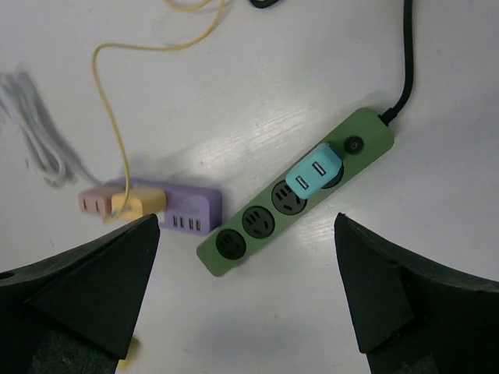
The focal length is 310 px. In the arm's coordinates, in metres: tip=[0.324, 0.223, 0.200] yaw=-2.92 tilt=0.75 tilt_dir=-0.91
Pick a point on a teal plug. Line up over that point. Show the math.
Teal plug: pixel (320, 167)
Where the gripper would land: (300, 181)
Gap right in the image ≈ 0.015 m
Gap up in the image ≈ 0.013 m
Image right, in the arm's axes = (cos(yaw), sin(yaw)) = (cos(-2.92), sin(-2.92)) = (-0.976, -0.220)
Image up, in the arm's axes = (-sin(yaw), cos(yaw)) = (0.220, -0.976)
Move = gap right × image right + gap up × image up = 0.015 × (-0.976, -0.220) + 0.013 × (0.220, -0.976) = (-0.012, -0.016) m
New position = tip + move = (0.324, 0.223) + (-0.012, -0.016) = (0.312, 0.207) m
Distance to move = √((-0.012)² + (-0.016)²) = 0.02000 m
Already lined up (within 0.02 m)? 0.02000 ≥ 0.02, so no
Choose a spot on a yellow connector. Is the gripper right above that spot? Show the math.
Yellow connector: pixel (146, 200)
Where the gripper would land: (300, 181)
Gap right in the image ≈ -0.170 m
Gap up in the image ≈ -0.034 m
Image right, in the arm's axes = (cos(yaw), sin(yaw)) = (cos(-2.92), sin(-2.92)) = (-0.976, -0.220)
Image up, in the arm's axes = (-sin(yaw), cos(yaw)) = (0.220, -0.976)
Move = gap right × image right + gap up × image up = -0.170 × (-0.976, -0.220) + (-0.034) × (0.220, -0.976) = (0.158, 0.071) m
New position = tip + move = (0.324, 0.223) + (0.158, 0.071) = (0.482, 0.294) m
Distance to move = √(0.158² + 0.071²) = 0.173 m
Lined up (within 0.02 m)? 0.173 ≥ 0.02, so no
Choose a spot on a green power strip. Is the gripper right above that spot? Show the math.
Green power strip: pixel (362, 138)
Where the gripper would land: (300, 181)
Gap right in the image ≈ 0.043 m
Gap up in the image ≈ 0.033 m
Image right, in the arm's axes = (cos(yaw), sin(yaw)) = (cos(-2.92), sin(-2.92)) = (-0.976, -0.220)
Image up, in the arm's axes = (-sin(yaw), cos(yaw)) = (0.220, -0.976)
Move = gap right × image right + gap up × image up = 0.043 × (-0.976, -0.220) + 0.033 × (0.220, -0.976) = (-0.035, -0.042) m
New position = tip + move = (0.324, 0.223) + (-0.035, -0.042) = (0.289, 0.181) m
Distance to move = √((-0.035)² + (-0.042)²) = 0.055 m
Lined up (within 0.02 m)? 0.055 ≥ 0.02, so no
